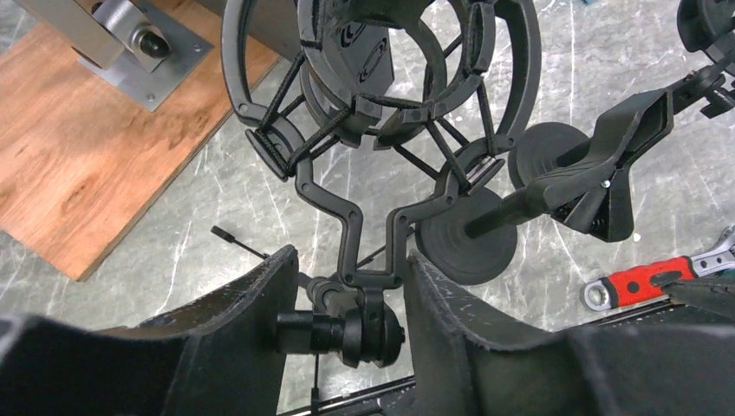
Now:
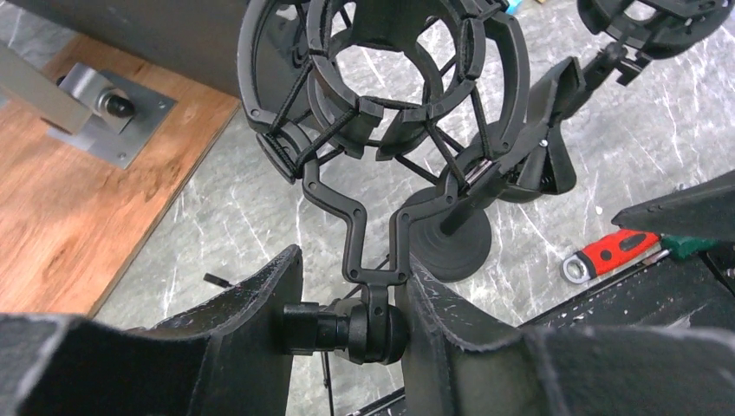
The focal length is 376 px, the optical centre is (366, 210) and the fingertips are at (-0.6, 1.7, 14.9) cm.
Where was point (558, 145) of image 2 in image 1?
[622, 188]
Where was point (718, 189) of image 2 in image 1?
out of view
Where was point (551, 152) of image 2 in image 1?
[612, 196]
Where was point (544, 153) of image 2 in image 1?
[603, 195]
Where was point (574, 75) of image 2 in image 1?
[662, 112]
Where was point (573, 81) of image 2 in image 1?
[659, 119]
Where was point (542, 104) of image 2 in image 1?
[615, 140]
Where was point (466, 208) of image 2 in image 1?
[498, 219]
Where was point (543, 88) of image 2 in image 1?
[618, 121]
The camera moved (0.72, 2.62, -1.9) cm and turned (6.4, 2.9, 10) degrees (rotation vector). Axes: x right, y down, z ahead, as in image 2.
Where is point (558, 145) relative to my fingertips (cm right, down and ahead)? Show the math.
Same point in image 1: (622, 188)
Lens distortion: small
With the camera's turn undone = (622, 188) rotated by (-6.4, -2.9, -10) degrees = (590, 189)
Disparity in y = 189 - 145 = 44 px
Pixels from centre = 189 - 210 = -21 px
Depth = (focal length · move down - pixels from centre · move ahead) / disparity = (376 · 2.62 - (-21) · (-1.9)) / 44 = (985.12 - 39.9) / 44 = 945.22 / 44 = 21.5 cm
Right of the camera = (x - centre x) · depth / focal length = (558 - 366) · 21.5 / 376 = 11.0 cm
Down from the camera = (y - centre y) · depth / focal length = (145 - 210) · 21.5 / 376 = -3.7 cm
From the fingertips = (right, down, depth) - fingertips = (11.0, -3.7, 21.5) - (-0.6, 1.7, 14.9) = (11.6, -5.4, 6.6) cm
If I closed now, would that point be between the fingertips? no
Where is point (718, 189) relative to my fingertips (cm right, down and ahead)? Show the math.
Same point in image 1: out of view, so can't triangulate
Estimated depth ≈ 17.5 cm
Right of the camera ≈ 16.6 cm
Down from the camera ≈ -1.0 cm
From the fingertips = (right, down, depth) - fingertips = (16.6, -1.0, 17.5) - (-0.6, 1.7, 14.9) = (17.2, -2.7, 2.6) cm
If I closed now, would that point be between the fingertips? no
